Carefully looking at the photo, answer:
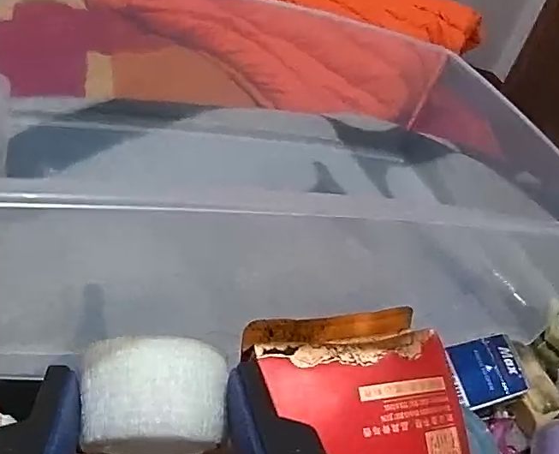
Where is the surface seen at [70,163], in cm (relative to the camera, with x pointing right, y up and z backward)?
(-8.8, 2.8, -21.2)

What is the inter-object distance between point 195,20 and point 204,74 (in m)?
0.03

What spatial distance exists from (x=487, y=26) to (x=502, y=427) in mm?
2442

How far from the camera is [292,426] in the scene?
3.71 inches

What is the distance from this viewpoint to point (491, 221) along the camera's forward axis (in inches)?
5.63

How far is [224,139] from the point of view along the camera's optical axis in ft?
0.88

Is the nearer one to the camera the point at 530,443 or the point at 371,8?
the point at 530,443

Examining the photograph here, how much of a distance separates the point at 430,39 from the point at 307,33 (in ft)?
1.22

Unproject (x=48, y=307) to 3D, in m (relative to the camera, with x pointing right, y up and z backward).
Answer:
(-0.053, -0.019, -0.112)

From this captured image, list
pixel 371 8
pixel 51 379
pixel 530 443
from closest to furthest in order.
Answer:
pixel 51 379
pixel 530 443
pixel 371 8

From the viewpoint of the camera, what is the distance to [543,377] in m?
0.20

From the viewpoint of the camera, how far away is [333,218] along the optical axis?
0.390 feet

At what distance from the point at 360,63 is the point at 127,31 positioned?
0.416 feet

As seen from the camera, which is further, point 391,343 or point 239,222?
point 391,343

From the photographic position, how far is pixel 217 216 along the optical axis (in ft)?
0.35

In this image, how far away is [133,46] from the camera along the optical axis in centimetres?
22.9

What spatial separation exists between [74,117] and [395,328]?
0.18 metres

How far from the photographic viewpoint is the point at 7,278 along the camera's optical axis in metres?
0.10

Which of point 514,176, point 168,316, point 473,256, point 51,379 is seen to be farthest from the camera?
point 514,176

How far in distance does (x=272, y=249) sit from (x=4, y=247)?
0.06 m

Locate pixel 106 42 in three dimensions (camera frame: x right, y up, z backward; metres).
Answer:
(-0.076, 0.086, -0.222)

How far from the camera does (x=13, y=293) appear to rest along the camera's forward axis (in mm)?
105

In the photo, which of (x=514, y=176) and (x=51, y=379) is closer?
(x=51, y=379)
